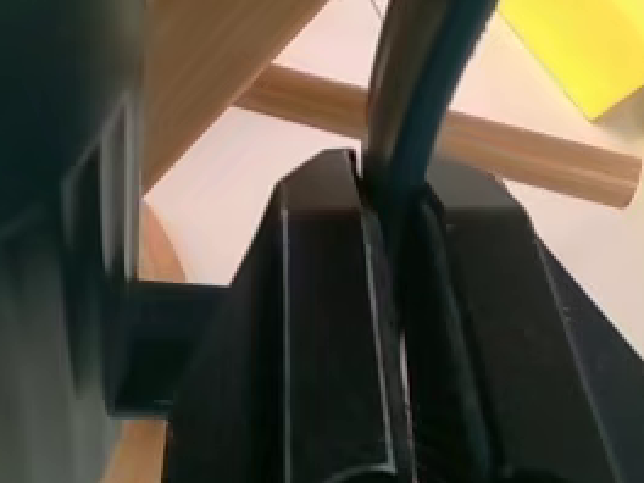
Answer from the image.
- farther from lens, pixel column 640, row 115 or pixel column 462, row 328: pixel column 640, row 115
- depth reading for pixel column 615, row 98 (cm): 41
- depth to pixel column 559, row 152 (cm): 16
